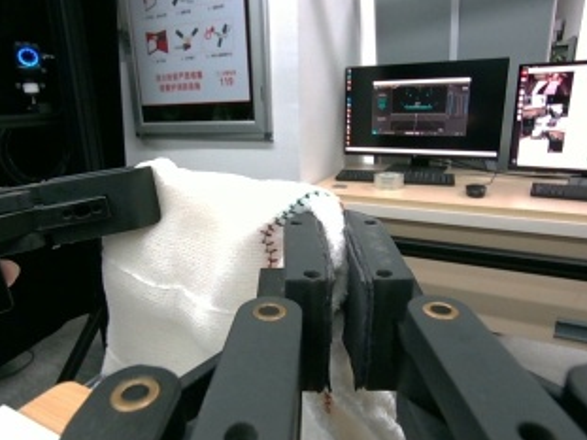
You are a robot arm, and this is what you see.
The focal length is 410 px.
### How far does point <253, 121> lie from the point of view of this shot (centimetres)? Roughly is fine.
144 centimetres

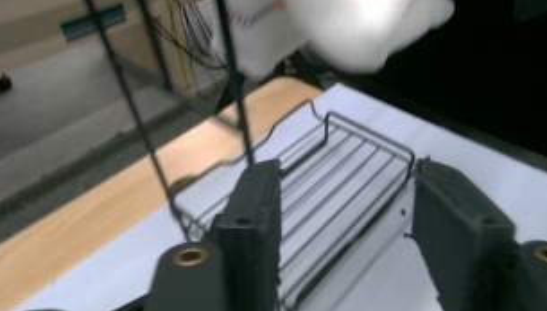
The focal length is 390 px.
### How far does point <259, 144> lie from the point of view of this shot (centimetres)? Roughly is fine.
46 centimetres

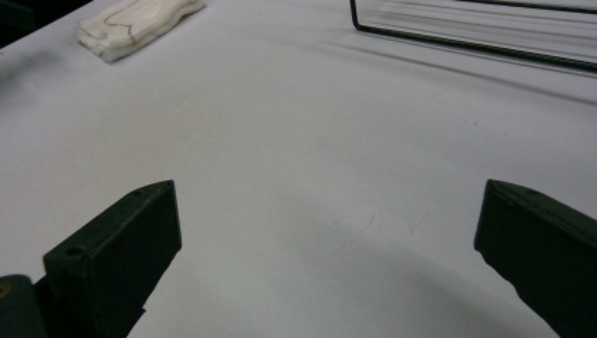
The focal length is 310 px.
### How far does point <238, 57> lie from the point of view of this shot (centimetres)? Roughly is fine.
28 centimetres

